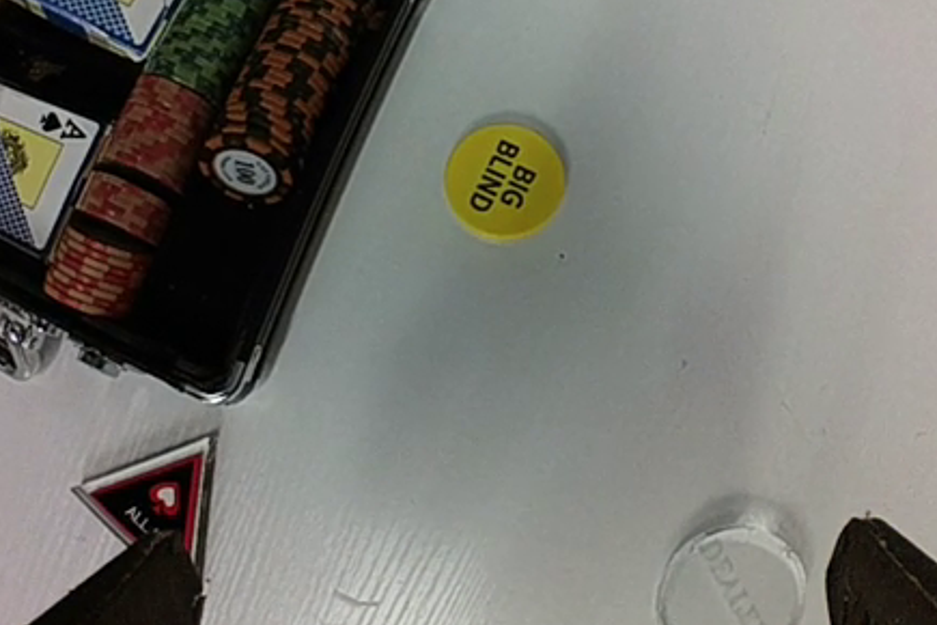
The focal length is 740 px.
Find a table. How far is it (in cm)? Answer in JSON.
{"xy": [520, 593], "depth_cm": 26.4}
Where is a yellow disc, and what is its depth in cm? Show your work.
Location: (505, 179)
Endpoints: (444, 183), (565, 183)
Size in the image = 565 - 444 = 121 px
Physical size ≈ 5.0 cm
Depth = focal length × physical size / size in the image = 740 × 5.0 / 121 = 30.6 cm
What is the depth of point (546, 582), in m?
0.27
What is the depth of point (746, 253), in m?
0.31
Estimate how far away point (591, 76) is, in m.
0.33
